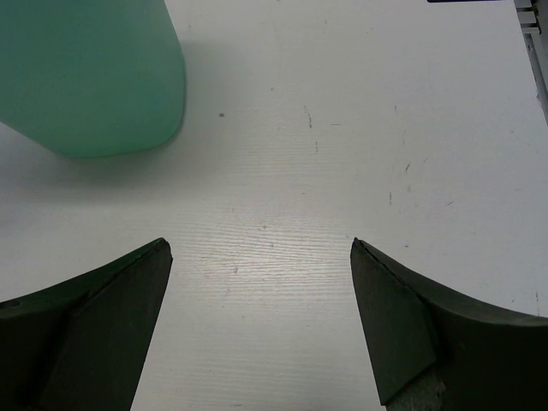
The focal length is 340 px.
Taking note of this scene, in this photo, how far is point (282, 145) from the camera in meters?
0.403

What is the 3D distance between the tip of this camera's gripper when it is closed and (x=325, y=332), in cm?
21.8

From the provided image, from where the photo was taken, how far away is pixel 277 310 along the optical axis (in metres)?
0.342

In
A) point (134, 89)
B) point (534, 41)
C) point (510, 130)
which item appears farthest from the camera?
point (534, 41)

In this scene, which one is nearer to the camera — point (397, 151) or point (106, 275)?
point (106, 275)

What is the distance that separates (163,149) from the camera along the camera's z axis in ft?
1.356

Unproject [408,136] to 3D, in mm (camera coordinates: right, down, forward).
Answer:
(159, -88, 395)

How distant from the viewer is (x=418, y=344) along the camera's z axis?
8.2 centimetres

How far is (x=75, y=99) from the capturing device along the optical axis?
0.970 ft

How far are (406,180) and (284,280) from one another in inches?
6.95

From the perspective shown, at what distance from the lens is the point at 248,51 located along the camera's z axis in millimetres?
452

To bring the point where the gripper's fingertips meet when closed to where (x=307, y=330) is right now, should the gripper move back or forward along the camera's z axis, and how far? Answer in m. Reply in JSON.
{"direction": "forward", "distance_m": 0.184}

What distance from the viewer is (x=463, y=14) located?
0.447 m

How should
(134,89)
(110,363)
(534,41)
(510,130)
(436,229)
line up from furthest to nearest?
(534,41), (510,130), (436,229), (134,89), (110,363)

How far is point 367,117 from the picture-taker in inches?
16.00

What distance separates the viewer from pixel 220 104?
16.85 inches

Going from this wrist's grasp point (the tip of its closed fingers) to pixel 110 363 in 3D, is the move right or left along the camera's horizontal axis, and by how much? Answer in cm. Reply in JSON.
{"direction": "left", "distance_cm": 4.1}

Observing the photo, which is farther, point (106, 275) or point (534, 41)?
point (534, 41)

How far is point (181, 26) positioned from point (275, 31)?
0.136 metres

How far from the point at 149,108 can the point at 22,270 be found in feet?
0.772

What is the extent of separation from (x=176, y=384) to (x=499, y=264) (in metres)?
0.347

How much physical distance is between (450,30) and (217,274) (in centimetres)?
43.4

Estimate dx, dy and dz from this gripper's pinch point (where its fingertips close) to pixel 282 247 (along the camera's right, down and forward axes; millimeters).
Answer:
(16, 23, 213)

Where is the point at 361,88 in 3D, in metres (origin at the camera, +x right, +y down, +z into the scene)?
(0.110, -0.154, 0.420)

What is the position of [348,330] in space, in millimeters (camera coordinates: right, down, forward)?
(74, 118, 331)

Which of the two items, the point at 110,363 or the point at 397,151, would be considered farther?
the point at 397,151

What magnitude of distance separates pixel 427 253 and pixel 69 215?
16.04 inches
